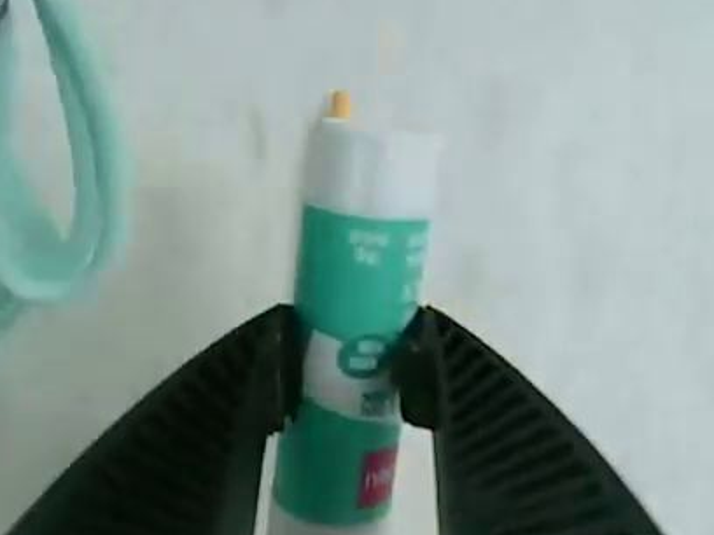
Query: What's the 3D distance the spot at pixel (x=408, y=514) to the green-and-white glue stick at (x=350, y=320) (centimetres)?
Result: 8.4 centimetres
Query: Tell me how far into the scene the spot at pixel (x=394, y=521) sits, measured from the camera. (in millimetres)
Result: 195 millimetres
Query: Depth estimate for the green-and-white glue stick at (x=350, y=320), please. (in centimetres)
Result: 13.0 centimetres
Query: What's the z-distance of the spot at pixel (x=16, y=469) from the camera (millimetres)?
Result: 192 millimetres
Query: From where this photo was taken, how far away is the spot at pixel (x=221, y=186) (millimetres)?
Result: 228 millimetres
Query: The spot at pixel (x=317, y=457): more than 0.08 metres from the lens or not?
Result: Yes
